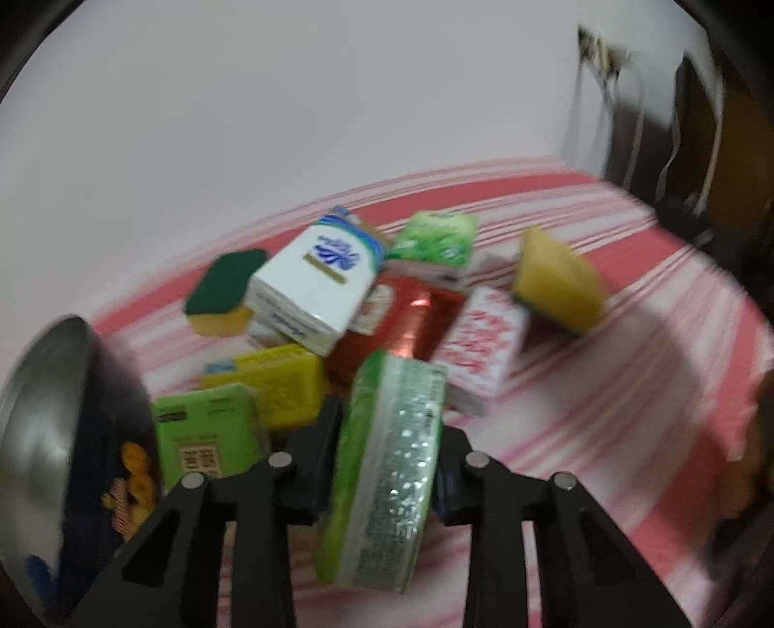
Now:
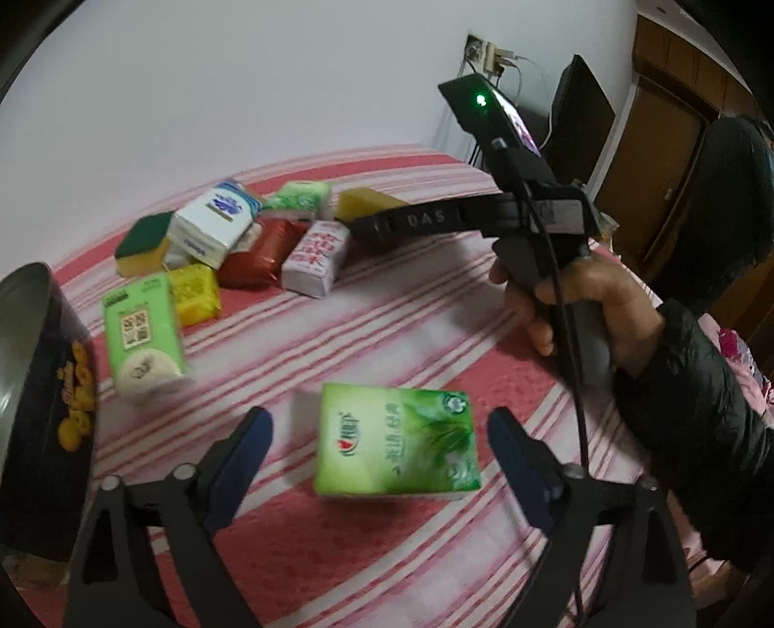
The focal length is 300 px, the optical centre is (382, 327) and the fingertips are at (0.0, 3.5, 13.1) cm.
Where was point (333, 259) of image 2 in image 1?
[505, 362]
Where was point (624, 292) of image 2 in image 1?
out of view
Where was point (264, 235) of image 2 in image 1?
[395, 310]
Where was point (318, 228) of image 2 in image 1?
[480, 302]
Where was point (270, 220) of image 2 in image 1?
[402, 279]
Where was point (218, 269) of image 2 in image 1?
[327, 357]
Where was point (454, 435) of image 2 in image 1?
out of view
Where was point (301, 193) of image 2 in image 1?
[441, 236]
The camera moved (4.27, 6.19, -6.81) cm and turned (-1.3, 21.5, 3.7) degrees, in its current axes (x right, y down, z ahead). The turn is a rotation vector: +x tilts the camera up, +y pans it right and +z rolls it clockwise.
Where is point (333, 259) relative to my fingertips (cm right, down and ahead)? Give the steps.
Match in image 1: (505, 362)
Lens distortion: small
Without the rotation = (505, 362) rotated by (1.3, -21.5, -3.7) degrees = (388, 349)
Shift in y = 349 − 259 = 90 px
Pixels from centre = 349 − 327 = 22 px
Depth = (focal length × move down − pixels from centre × move ahead) / shift = (300 × 6.19 − 22 × (-6.81)) / 90 = (1857 − (-149.82)) / 90 = 2006.82 / 90 = 22.3 cm
Right of the camera ≈ -3.7 cm
Down from the camera ≈ -5.3 cm
From the fingertips = (right, down, depth) − fingertips = (-3.7, -5.3, 22.3) − (0.0, 3.5, 13.1) = (-3.7, -8.8, 9.2) cm
Would closing now pinch that exact spot? no
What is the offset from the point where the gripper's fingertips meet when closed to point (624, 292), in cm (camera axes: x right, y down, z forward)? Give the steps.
Match in image 1: out of view, so can't triangulate
Depth by eye ≈ 14.0 cm
Right of the camera ≈ 15.1 cm
Down from the camera ≈ -2.2 cm
From the fingertips = (right, down, depth) − fingertips = (15.1, -2.2, 14.0) − (0.0, 3.5, 13.1) = (15.1, -5.7, 0.9) cm
Would closing now pinch that exact spot? no
